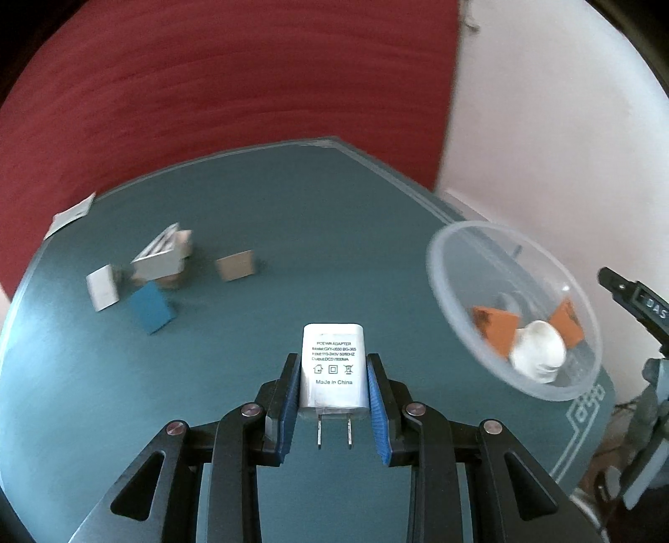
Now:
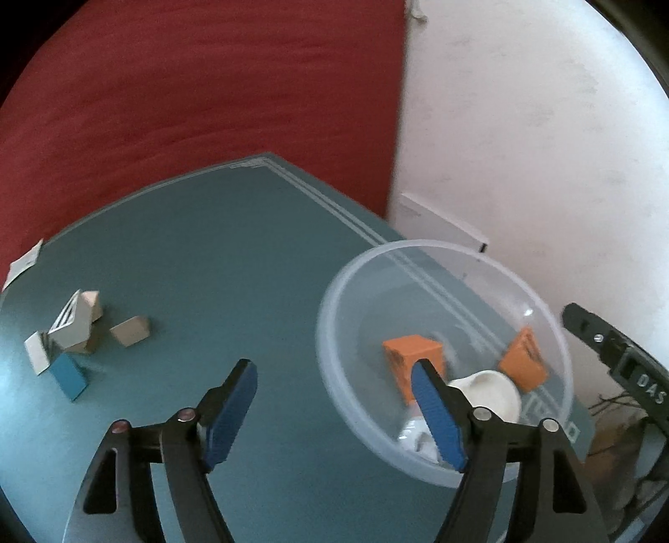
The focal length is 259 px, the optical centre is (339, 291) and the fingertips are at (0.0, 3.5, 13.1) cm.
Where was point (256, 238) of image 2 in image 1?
[343, 206]
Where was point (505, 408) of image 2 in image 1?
[554, 355]
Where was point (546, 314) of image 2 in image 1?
[579, 291]
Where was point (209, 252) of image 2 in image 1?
[300, 211]
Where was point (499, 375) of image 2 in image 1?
[550, 328]
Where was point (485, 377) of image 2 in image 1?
[543, 323]
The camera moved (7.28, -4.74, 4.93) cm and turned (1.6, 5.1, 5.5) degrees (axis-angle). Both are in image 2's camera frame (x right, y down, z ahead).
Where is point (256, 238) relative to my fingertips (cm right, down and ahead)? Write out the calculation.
Same point in image 1: (343, 206)
Lens distortion: too large to triangulate
Estimated depth ≈ 32.7 cm
Right of the camera ≈ -10.9 cm
Down from the camera ≈ -7.0 cm
From the fingertips = (right, down, depth) - fingertips = (-10.9, -7.0, 32.7) - (0.0, 3.5, 13.1) = (-10.9, -10.5, 19.6) cm
Would the fingertips close on that exact spot? no
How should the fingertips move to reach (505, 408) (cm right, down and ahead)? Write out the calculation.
Same point in image 1: (554, 355)
Lens distortion: too large to triangulate
Estimated depth ≈ 13.5 cm
Right of the camera ≈ 11.2 cm
Down from the camera ≈ 7.9 cm
From the fingertips = (right, down, depth) - fingertips = (11.2, 7.9, 13.5) - (0.0, 3.5, 13.1) = (11.2, 4.4, 0.4) cm
Would the fingertips close on that exact spot? no
